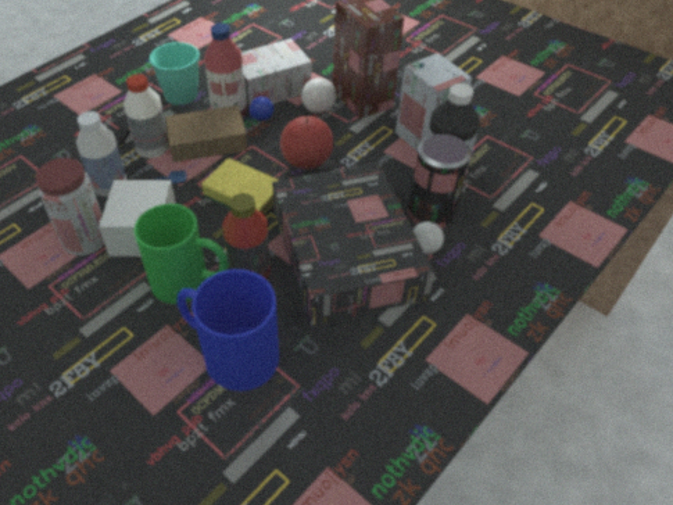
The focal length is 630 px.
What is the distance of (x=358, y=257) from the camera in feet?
2.573

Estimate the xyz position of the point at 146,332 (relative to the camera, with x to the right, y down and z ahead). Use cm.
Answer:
(-23.8, 10.0, 76.8)

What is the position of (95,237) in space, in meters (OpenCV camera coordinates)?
(-0.329, -0.020, 0.827)

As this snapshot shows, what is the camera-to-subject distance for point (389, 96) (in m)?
1.054

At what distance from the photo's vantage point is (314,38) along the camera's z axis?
3.994 ft

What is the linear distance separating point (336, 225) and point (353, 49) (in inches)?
13.06

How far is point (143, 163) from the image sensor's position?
38.24 inches

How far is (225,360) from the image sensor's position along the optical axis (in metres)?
0.672

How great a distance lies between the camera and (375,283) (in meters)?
0.759

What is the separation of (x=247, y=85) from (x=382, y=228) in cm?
38.2

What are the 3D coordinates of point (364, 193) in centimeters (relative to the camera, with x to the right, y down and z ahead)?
(3.7, -8.0, 85.8)

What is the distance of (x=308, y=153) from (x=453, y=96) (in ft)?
0.707

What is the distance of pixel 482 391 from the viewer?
0.738m

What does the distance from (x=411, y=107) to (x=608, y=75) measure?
1.358 feet

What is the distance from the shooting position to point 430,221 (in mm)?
882

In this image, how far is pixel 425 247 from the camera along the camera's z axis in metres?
0.843
